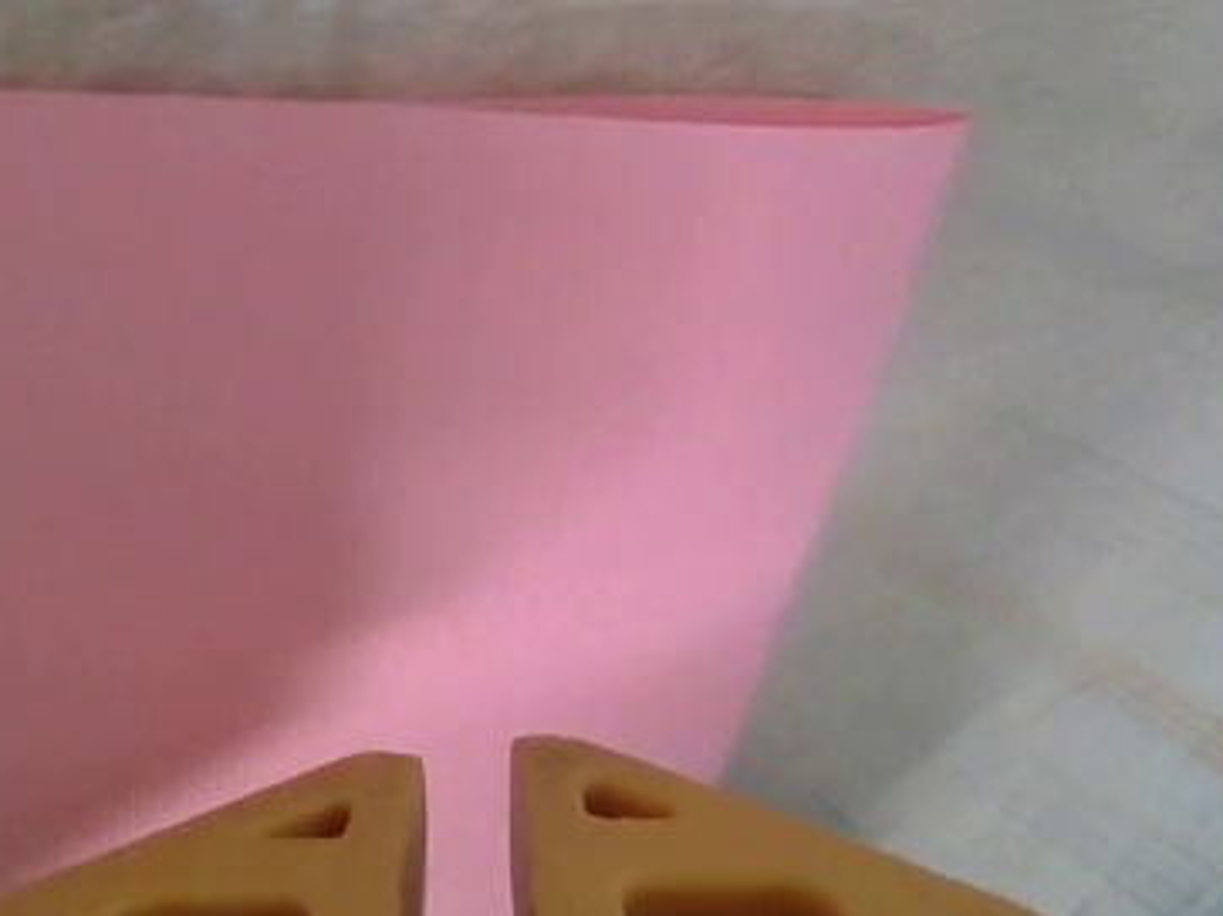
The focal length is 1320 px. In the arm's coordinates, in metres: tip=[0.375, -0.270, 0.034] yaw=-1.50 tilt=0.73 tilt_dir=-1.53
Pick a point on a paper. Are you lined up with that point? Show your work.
Paper: pixel (363, 393)
Going straight down, the gripper lands at: (339, 692)
Gap right in the image ~ 0.002 m
Gap up in the image ~ 0.027 m
Image right, in the arm's axes = (cos(yaw), sin(yaw)) = (cos(-1.50), sin(-1.50)) = (0.071, -0.997)
Image up, in the arm's axes = (-sin(yaw), cos(yaw)) = (0.997, 0.071)
Move = gap right * image right + gap up * image up = 0.002 * (0.071, -0.997) + 0.027 * (0.997, 0.071) = (0.027, 0.000) m
Target = tip + move = (0.375, -0.270) + (0.027, 0.000) = (0.402, -0.270) m
Length of the move = sqrt(0.027**2 + 0.000**2) = 0.027 m
Lined up (within 0.02 m)? 0.027 >= 0.02, so no
